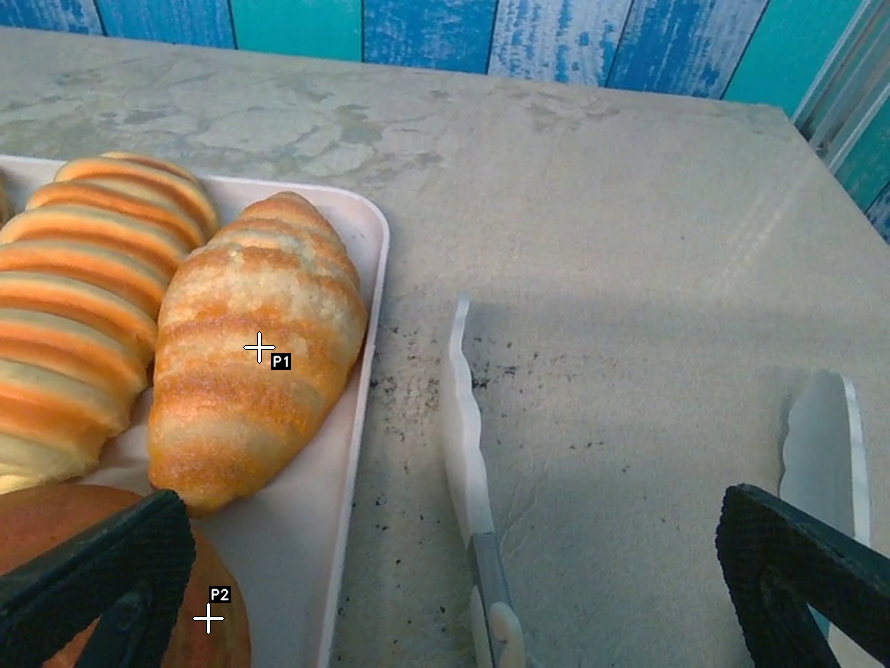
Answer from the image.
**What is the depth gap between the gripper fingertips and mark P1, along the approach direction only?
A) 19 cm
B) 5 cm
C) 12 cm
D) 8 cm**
D

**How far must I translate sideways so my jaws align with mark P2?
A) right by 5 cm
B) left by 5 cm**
B

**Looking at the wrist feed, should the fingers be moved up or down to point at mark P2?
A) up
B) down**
B

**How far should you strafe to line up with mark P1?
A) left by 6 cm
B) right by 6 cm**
A

